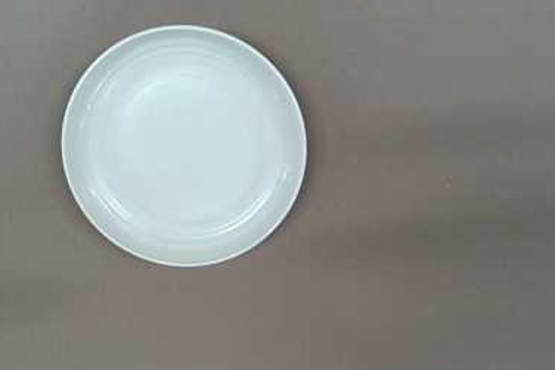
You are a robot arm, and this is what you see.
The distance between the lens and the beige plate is 48cm.
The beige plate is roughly 20cm across.
